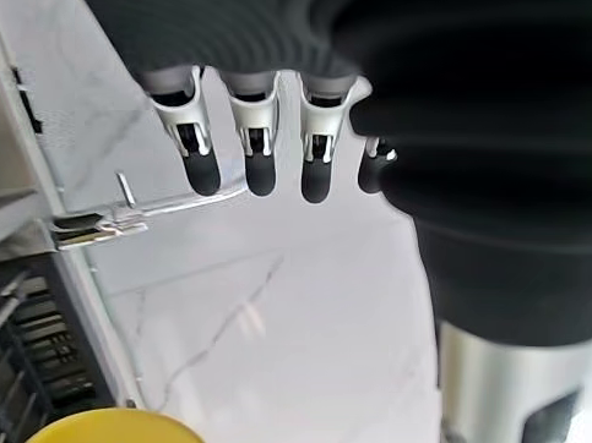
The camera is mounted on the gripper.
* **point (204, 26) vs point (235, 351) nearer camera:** point (204, 26)
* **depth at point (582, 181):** 5.5 cm
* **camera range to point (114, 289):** 63.0 cm
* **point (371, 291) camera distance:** 78.9 cm
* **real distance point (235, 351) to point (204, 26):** 70.9 cm
